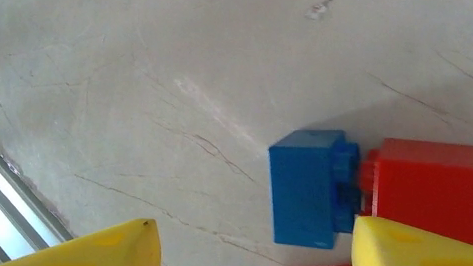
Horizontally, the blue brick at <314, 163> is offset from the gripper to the right.
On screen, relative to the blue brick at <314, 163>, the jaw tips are lower.
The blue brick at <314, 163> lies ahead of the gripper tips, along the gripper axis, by 2.9 centimetres.
